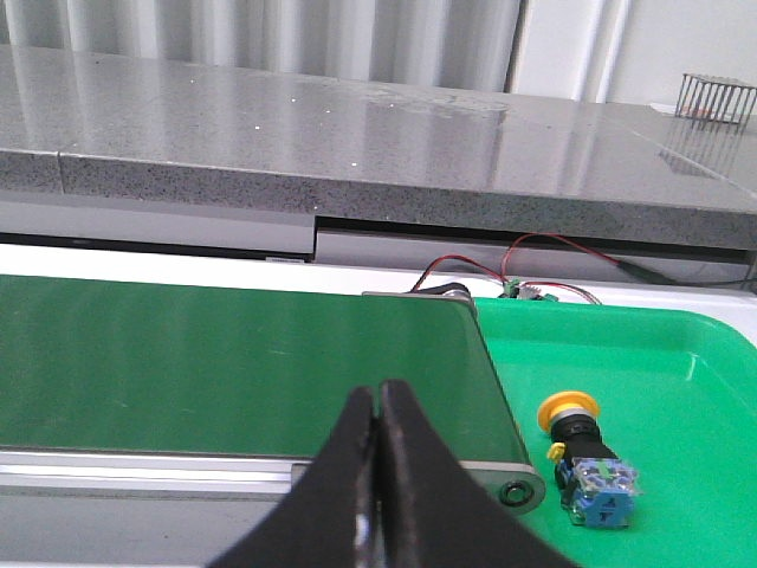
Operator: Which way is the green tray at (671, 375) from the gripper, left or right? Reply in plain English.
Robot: Right, I think.
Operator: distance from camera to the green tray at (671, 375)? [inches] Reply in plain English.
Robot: I'd say 17.9 inches.
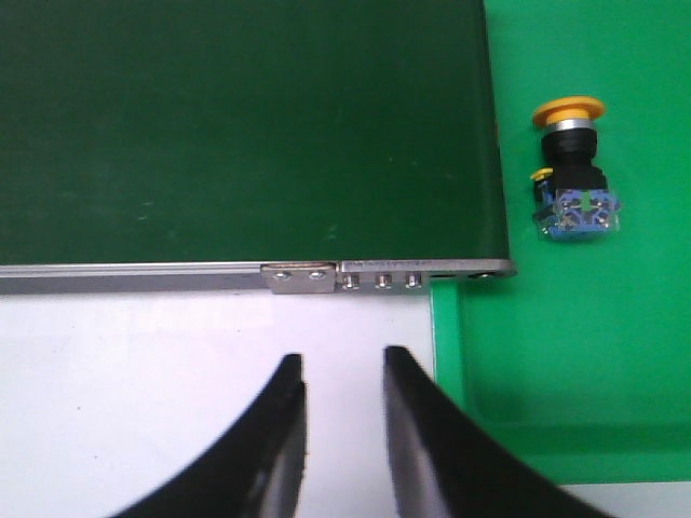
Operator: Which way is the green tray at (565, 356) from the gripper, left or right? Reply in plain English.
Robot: Right, I think.
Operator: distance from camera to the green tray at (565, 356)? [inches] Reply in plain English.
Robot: I'd say 11.5 inches.
